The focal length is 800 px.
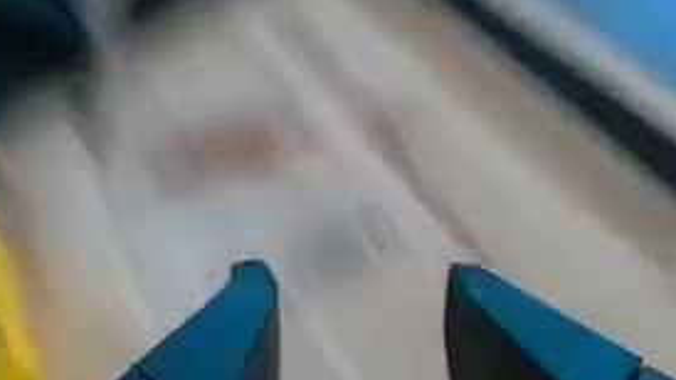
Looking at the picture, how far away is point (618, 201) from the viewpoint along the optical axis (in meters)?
0.409

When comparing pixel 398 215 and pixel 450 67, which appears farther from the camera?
pixel 450 67

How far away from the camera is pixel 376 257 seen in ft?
1.417

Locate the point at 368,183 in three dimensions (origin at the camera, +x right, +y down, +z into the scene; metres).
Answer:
(0.017, -0.004, 0.462)

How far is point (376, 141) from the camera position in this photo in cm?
48.0

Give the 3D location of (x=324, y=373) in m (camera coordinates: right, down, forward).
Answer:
(-0.007, 0.091, 0.399)

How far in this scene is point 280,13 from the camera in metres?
0.581

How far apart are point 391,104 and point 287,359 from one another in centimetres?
17.2

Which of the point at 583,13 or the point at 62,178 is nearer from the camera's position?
the point at 62,178

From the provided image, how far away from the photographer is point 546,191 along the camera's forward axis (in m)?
0.425

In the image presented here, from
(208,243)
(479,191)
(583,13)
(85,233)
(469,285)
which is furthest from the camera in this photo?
(583,13)

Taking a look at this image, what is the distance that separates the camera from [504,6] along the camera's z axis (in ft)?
1.636

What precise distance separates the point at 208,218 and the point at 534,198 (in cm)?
19.0

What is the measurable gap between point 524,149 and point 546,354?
0.378 metres

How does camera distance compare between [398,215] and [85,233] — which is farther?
[85,233]

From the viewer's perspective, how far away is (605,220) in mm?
405

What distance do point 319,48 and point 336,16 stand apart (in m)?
0.031

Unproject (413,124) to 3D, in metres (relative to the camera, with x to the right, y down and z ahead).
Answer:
(0.044, -0.039, 0.479)

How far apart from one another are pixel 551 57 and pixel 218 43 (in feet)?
0.800

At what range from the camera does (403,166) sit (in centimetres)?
46.4

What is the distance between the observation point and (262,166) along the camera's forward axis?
1.626ft

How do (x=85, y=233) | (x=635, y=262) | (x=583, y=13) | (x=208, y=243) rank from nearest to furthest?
(x=635, y=262), (x=208, y=243), (x=85, y=233), (x=583, y=13)

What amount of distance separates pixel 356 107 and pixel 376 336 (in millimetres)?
159
